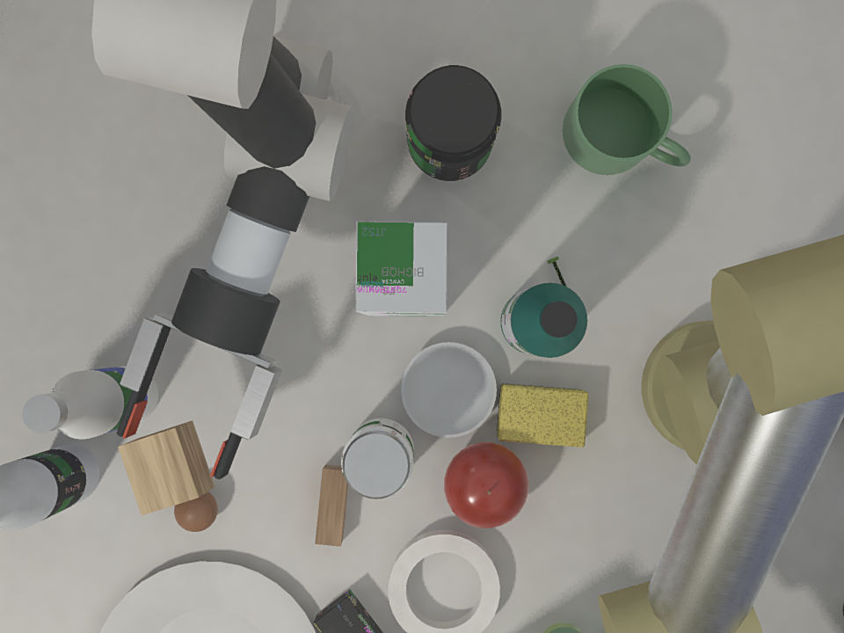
**What's the depth to the jar located at (378, 458) in mm? No need to be exact.**
885 mm, roughly.

**Can you tell how far the bottle located at (544, 320) is from the camera in mm? No need to be exact.**
About 810 mm.

**Estimate the true distance between the bottle located at (544, 320) and the jar located at (378, 458). (in mm) No need to be exact.**
That's roughly 202 mm.

**How far from the camera would you say pixel (806, 238) is in mm? No need to be exact.**
It's about 1004 mm away.

**What's the range from the camera to pixel (612, 456) in mm? No need to be exact.**
It's about 1000 mm away.

**the camera and pixel (358, 178) more than 1400 mm apart?**
No

